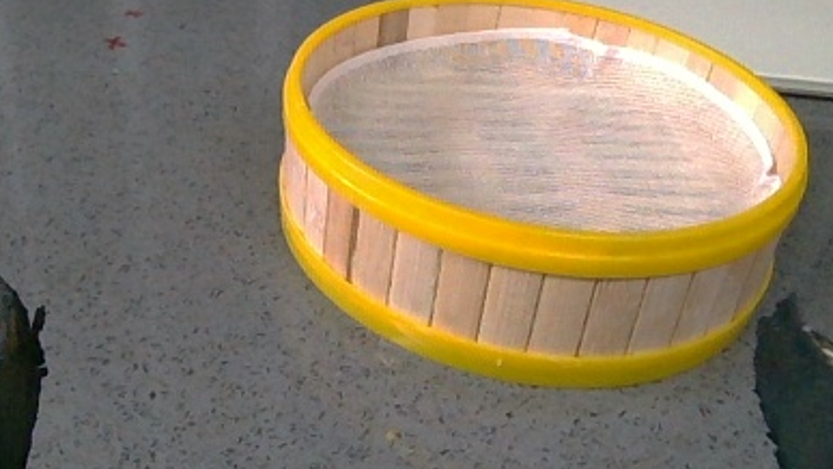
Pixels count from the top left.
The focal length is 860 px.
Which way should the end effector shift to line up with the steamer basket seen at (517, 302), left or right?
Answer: Right.
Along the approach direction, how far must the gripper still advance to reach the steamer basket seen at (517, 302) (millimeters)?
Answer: 154 millimetres.
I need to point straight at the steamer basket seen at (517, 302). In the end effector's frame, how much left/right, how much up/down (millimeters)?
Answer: 61 millimetres to the right, 117 millimetres down.
